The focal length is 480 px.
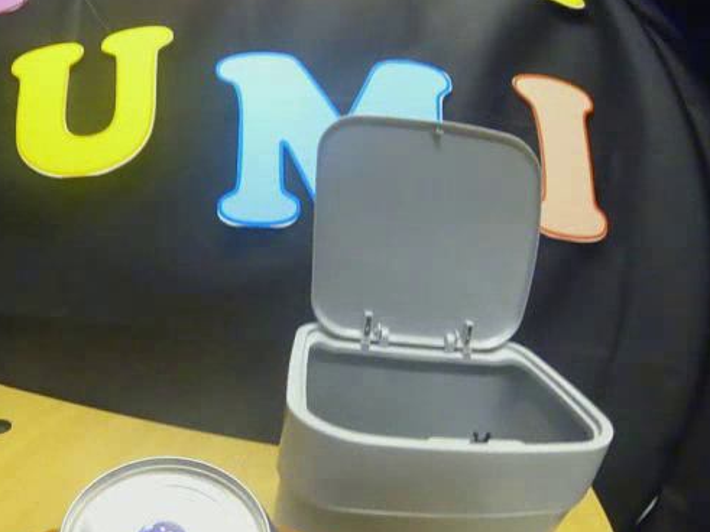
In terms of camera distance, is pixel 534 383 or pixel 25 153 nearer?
pixel 534 383

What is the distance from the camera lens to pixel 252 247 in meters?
0.65

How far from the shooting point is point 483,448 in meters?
0.19

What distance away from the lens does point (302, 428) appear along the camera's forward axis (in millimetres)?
207

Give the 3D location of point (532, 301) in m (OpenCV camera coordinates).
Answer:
(0.283, 0.047, 0.683)

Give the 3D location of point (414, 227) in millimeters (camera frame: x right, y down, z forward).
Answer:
(50, -35, 377)

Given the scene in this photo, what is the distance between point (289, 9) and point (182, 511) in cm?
77.4

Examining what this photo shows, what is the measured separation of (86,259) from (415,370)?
0.53m

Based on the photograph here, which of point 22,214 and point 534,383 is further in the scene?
point 22,214

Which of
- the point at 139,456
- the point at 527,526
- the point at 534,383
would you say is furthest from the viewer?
the point at 139,456

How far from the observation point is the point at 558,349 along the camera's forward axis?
691 mm

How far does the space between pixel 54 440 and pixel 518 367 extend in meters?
0.58

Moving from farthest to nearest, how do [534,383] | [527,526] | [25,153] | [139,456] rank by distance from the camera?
1. [25,153]
2. [139,456]
3. [534,383]
4. [527,526]

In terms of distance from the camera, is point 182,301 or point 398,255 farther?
point 182,301

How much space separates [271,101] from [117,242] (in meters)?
0.34

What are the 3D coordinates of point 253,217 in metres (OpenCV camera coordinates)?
(-0.140, -0.079, 0.645)

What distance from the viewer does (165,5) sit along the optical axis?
628 millimetres

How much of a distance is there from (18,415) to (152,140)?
531 mm

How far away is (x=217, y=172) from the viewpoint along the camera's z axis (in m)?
0.64

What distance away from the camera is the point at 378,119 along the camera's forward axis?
35.1cm

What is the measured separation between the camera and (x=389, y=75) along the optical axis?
0.66 metres

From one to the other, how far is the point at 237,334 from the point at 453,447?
514 mm

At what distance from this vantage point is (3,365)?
1.958 ft
